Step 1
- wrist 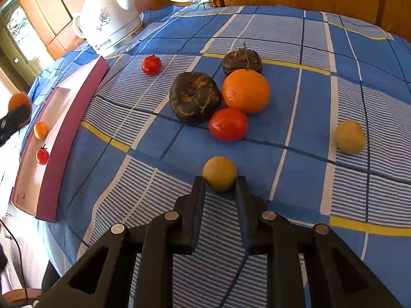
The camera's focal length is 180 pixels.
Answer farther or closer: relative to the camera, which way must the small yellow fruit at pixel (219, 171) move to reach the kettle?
Farther

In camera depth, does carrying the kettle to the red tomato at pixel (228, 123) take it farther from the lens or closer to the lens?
Closer

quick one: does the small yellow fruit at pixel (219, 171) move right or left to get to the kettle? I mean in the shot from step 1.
Left

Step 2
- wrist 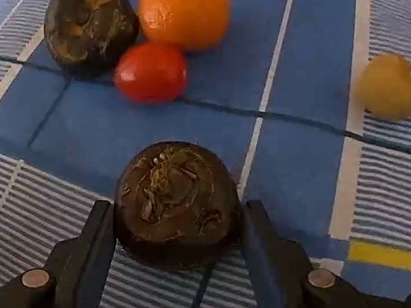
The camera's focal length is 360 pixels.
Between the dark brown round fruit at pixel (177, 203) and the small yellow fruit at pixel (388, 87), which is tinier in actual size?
The small yellow fruit

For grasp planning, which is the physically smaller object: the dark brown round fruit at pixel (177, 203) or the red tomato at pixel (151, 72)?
The red tomato

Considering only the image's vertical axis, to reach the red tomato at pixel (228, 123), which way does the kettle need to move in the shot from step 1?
Down

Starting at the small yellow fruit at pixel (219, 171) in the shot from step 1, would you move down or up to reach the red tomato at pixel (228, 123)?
Up

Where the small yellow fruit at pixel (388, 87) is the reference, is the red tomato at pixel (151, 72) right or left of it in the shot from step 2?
Left

